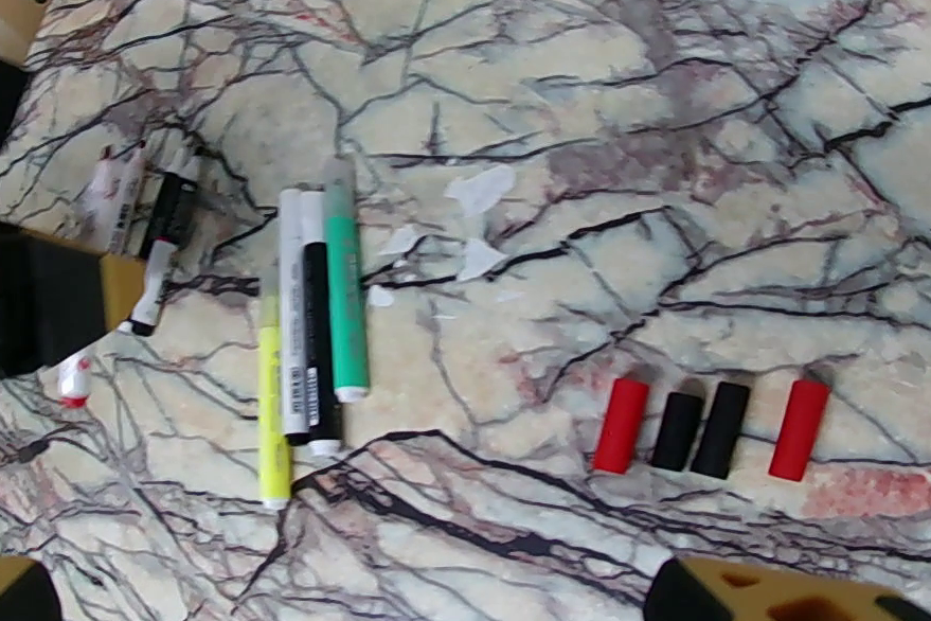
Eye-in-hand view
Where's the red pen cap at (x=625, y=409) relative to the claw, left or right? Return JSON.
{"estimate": "right"}
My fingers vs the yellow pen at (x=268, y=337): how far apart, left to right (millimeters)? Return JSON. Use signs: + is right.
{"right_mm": -51}
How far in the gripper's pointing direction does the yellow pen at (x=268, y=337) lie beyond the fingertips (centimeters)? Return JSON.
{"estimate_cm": 24.6}
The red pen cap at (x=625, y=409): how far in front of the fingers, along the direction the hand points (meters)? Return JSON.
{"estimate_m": 0.137}
